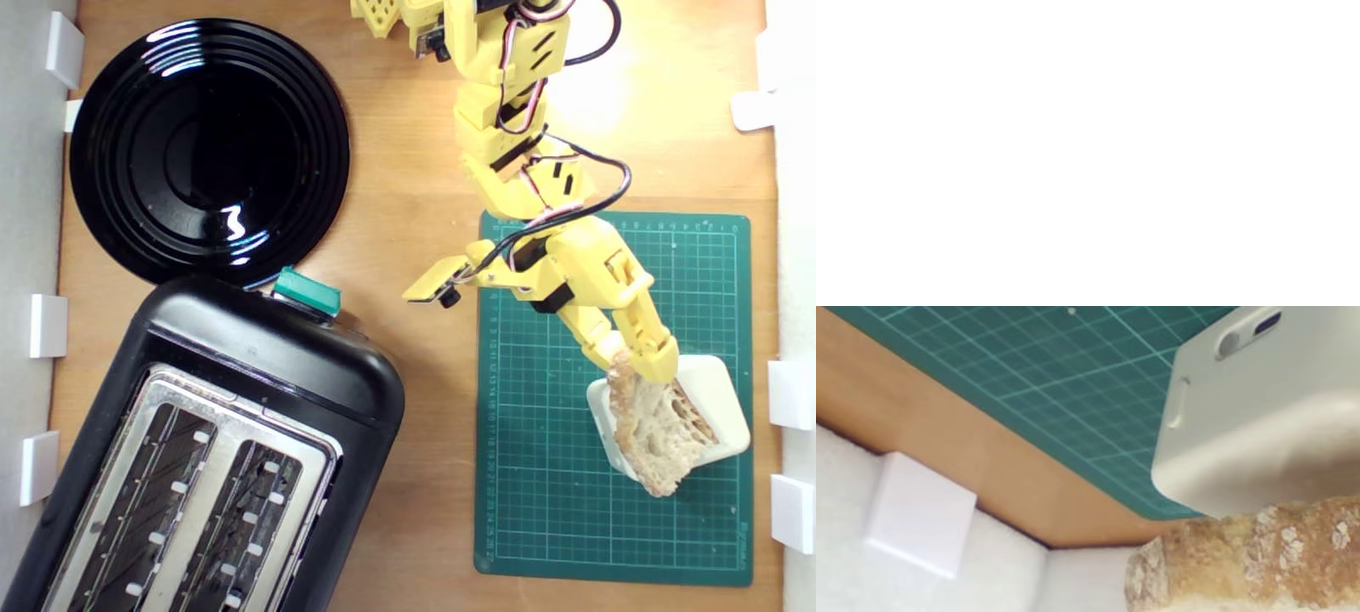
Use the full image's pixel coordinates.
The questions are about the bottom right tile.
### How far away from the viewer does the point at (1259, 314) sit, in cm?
about 27.2 cm

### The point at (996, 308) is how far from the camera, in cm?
about 31.0 cm

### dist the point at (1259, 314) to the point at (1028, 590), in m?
about 0.343 m

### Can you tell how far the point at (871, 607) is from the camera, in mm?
about 464 mm

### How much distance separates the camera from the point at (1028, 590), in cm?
about 56.3 cm

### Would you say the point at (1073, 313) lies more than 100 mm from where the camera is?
yes

